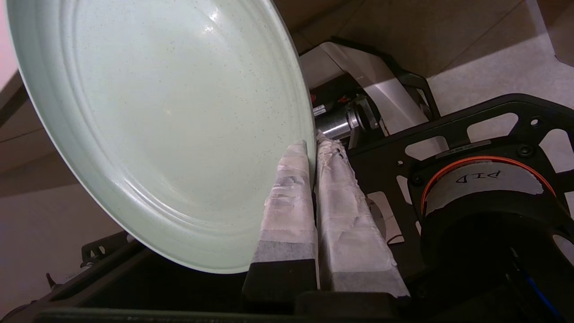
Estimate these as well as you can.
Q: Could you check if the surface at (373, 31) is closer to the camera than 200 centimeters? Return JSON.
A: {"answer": true}
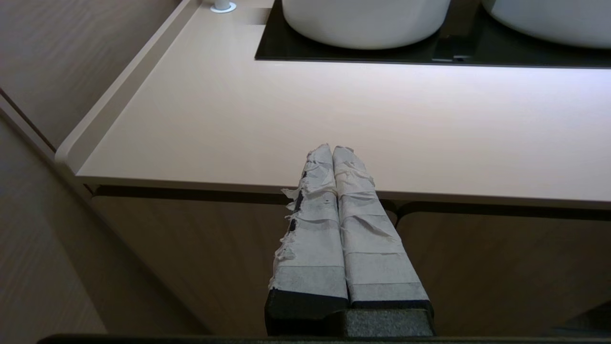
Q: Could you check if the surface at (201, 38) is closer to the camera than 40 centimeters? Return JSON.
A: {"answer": false}
